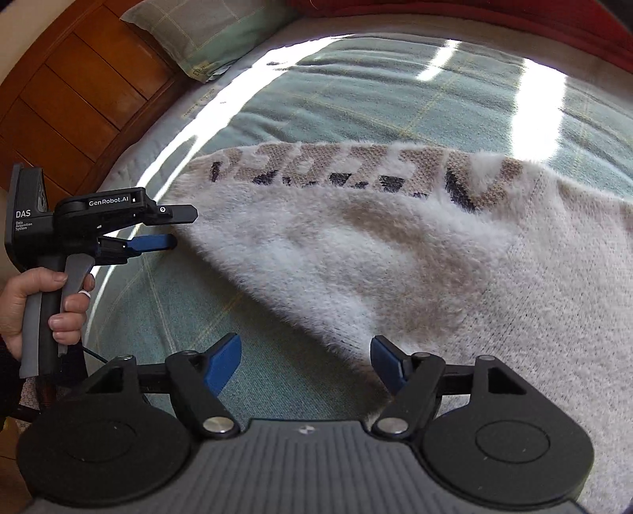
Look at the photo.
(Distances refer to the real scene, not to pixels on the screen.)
Distance between point (263, 49) and point (383, 67) please
Reply in plain English.
Answer: 480 millimeters
Distance between point (391, 204) and point (272, 187) please
Reply in plain English.
Answer: 121 millimeters
Distance between point (104, 309) and point (520, 338) please
Reply in plain English.
Answer: 465 millimeters
Which is nearest the camera out of point (272, 187) and point (520, 338)? Reply in plain English.
Answer: Should be point (520, 338).
Need depth of point (263, 49) from the camera. Reply in plain English.
Answer: The camera is 611 millimeters from point (263, 49).
Find the distance between point (104, 309) and the camera. Reply in plain English.
Answer: Looks like 351 millimeters.
What is the distance between the camera and point (391, 204)? Reply in plain English.
Answer: Close to 201 millimeters.
please estimate depth for point (383, 67)
Reply in plain English.
Answer: 317 millimeters or so.
